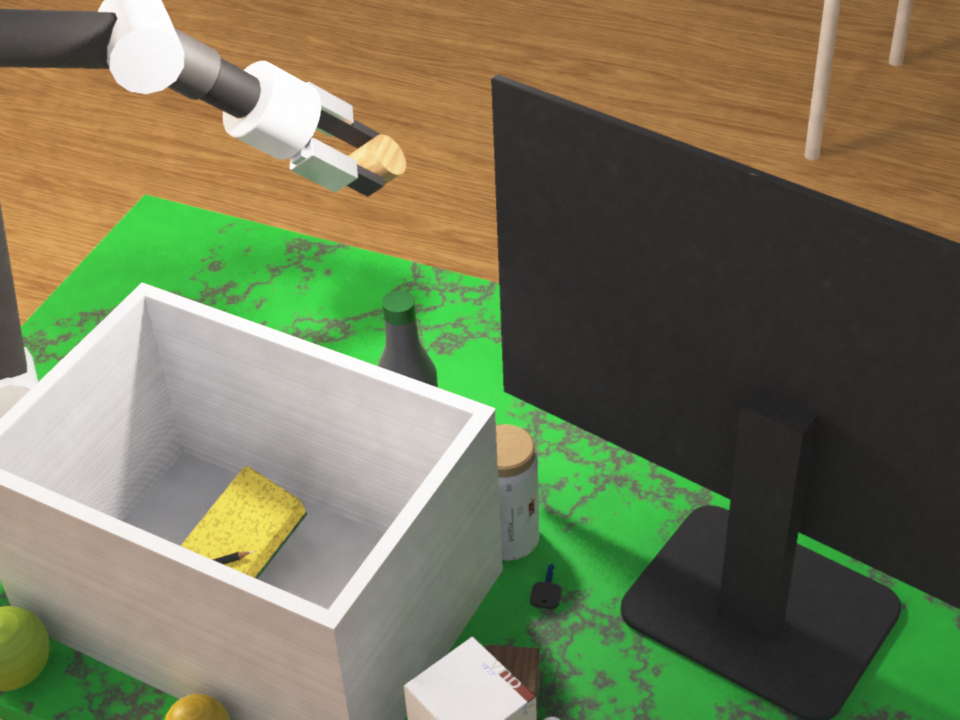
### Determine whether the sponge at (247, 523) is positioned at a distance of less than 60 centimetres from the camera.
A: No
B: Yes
A: No

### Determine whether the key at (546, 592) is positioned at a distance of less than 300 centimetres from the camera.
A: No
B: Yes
B: Yes

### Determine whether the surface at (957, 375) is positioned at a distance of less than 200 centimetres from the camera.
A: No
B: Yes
B: Yes

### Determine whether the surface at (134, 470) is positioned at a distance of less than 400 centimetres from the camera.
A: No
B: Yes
B: Yes

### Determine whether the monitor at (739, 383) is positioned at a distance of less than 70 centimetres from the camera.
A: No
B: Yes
A: No

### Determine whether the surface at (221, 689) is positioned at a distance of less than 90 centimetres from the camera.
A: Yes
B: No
B: No

